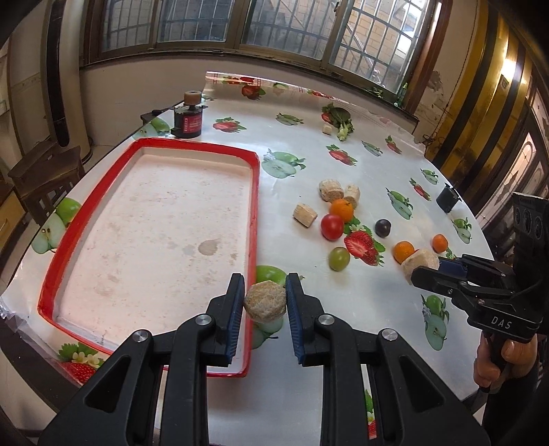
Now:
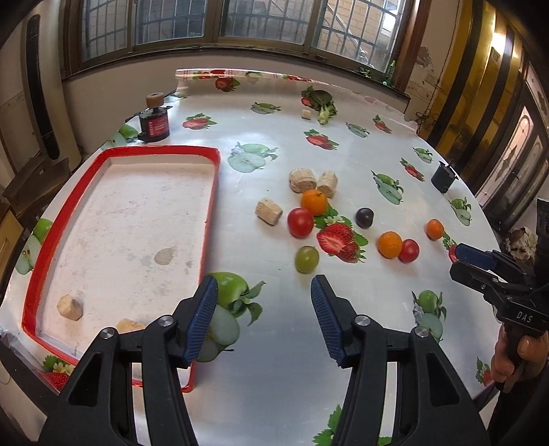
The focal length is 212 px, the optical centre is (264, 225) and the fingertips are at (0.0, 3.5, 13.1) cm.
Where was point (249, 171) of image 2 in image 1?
[282, 177]
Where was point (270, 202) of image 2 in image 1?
[307, 206]
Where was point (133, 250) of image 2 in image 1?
[174, 239]
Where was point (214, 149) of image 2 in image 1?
[253, 153]
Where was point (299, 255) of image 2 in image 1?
[333, 255]
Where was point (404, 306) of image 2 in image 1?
[415, 306]
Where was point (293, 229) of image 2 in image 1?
[325, 232]
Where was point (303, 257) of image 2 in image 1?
[337, 257]
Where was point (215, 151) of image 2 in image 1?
[254, 154]
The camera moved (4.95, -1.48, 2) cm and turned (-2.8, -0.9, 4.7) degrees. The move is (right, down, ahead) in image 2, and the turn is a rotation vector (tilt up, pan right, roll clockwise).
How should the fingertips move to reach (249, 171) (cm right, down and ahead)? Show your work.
Same point in image 1: (282, 177)
Lens distortion: small
With the camera's turn undone = (282, 177) rotated by (2.8, 0.9, -4.7) degrees = (281, 164)
Parallax in x = 281 - 249 = 32 px
Pixels from centre = 281 - 264 = 17 px
Depth = (focal length * move right - pixels from centre * move ahead) / parallax = (212 * 4.95 - 17 * 2) / 32 = (1049.4 - 34) / 32 = 1015.4 / 32 = 31.7 cm
Right of the camera ≈ -2.2 cm
Down from the camera ≈ -8.2 cm
From the fingertips = (right, down, depth) - fingertips = (-2.2, -8.2, 31.7) - (0.0, 3.5, 13.1) = (-2.2, -11.7, 18.6) cm
Between the fingers? no
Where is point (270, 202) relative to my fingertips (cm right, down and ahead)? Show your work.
Same point in image 1: (307, 206)
Lens distortion: small
With the camera's turn undone = (307, 206) rotated by (2.8, 0.9, -4.7) degrees = (309, 192)
Parallax in x = 309 - 270 = 39 px
Pixels from centre = 309 - 264 = 45 px
Depth = (focal length * move right - pixels from centre * move ahead) / parallax = (212 * 4.95 - 45 * 2) / 39 = (1049.4 - 90) / 39 = 959.4 / 39 = 24.6 cm
Right of the camera = (x - centre x) * depth / focal length = (270 - 264) * 24.6 / 212 = 0.7 cm
Down from the camera = (y - centre y) * depth / focal length = (202 - 225) * 24.6 / 212 = -2.7 cm
From the fingertips = (right, down, depth) - fingertips = (0.7, -2.7, 24.6) - (0.0, 3.5, 13.1) = (0.7, -6.2, 11.5) cm
Between the fingers? no
